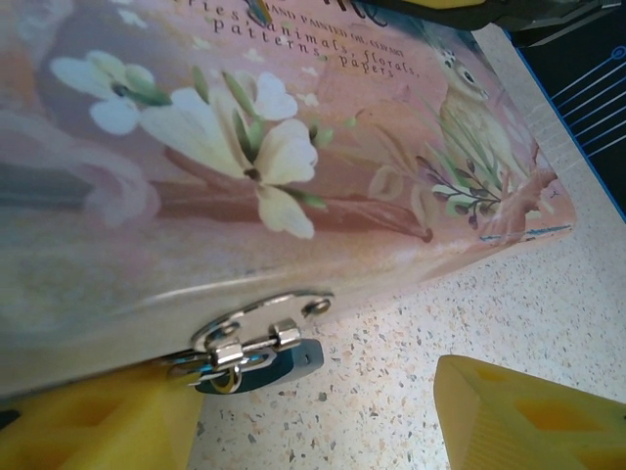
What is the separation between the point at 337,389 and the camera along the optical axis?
144 millimetres

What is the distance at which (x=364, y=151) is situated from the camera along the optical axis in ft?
0.25

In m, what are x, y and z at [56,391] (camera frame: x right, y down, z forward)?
(-0.046, 0.028, 0.067)

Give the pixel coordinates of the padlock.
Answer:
[272, 364]

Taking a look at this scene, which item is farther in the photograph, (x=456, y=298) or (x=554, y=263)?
(x=554, y=263)

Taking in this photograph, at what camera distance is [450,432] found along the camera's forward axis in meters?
0.08

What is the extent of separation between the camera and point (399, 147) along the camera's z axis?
84 millimetres

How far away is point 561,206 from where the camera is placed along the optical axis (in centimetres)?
11.9

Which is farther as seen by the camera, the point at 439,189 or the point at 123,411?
the point at 439,189

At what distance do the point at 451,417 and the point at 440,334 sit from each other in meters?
0.11

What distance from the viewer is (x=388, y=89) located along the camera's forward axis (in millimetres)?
89

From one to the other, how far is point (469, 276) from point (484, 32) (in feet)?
1.49

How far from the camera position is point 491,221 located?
0.301ft

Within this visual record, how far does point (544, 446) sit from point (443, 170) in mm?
58

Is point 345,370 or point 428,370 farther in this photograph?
point 428,370

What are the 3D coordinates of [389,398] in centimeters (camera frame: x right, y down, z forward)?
(3.2, 6.7, 15.6)

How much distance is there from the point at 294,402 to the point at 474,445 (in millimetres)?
73

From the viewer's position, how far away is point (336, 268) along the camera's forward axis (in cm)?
6.2
